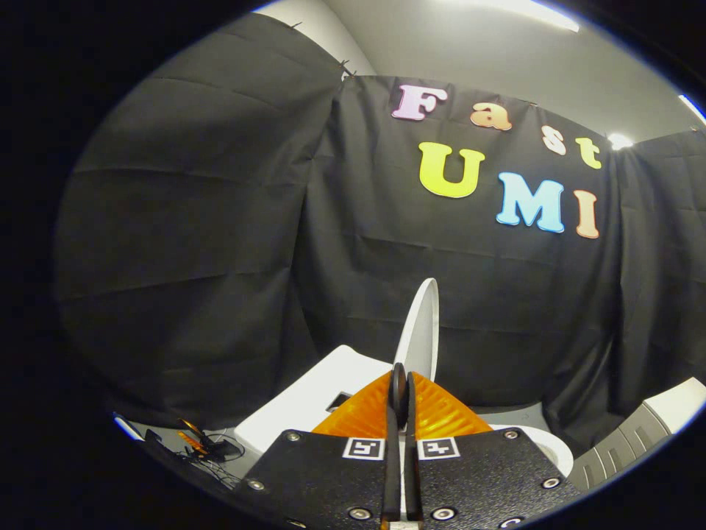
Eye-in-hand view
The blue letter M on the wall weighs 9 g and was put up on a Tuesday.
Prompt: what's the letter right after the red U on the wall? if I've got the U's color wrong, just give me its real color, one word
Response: Yellow

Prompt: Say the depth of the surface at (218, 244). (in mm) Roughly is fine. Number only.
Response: 675

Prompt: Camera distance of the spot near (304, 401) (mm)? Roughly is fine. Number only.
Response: 306

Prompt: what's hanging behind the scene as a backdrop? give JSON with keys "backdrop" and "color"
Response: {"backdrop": "fabric curtain", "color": "black"}

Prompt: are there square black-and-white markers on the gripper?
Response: Yes, there's one on each side of the gripper.

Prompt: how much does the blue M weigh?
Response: The blue M weighs 9 g.

